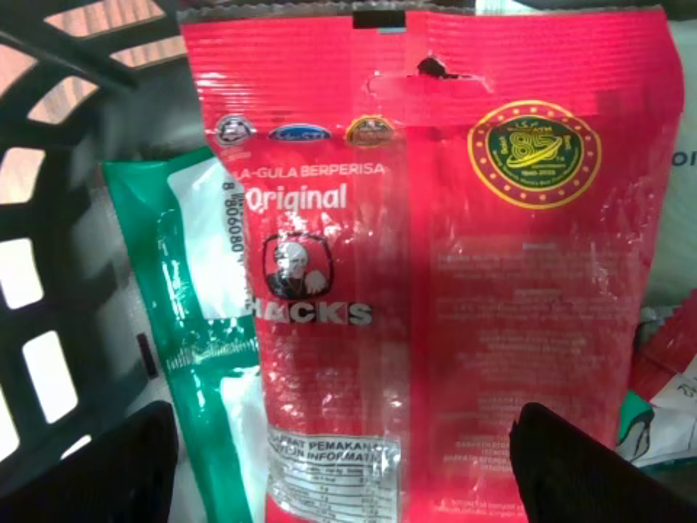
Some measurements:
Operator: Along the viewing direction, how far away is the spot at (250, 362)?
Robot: 15 centimeters.
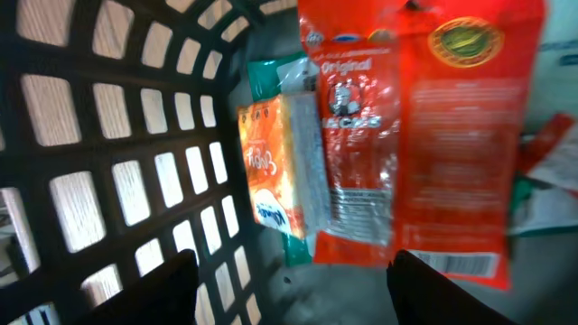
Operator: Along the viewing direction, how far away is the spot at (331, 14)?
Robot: 15 centimeters.
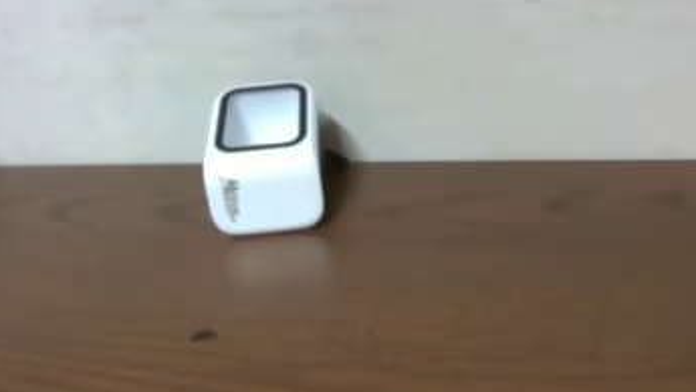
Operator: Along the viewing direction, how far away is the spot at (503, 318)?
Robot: 39 centimeters.
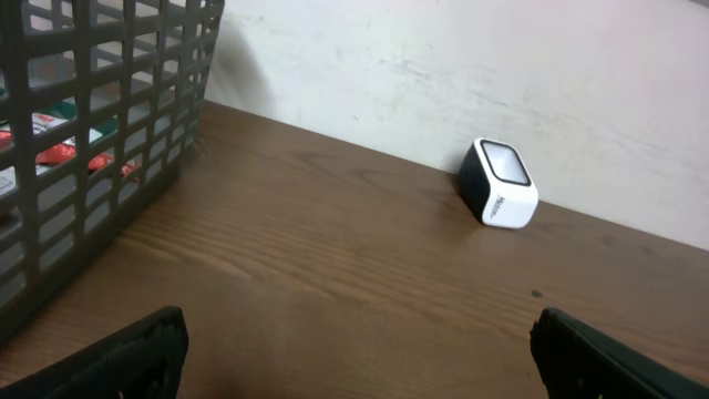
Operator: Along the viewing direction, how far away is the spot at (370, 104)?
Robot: 59 centimeters.
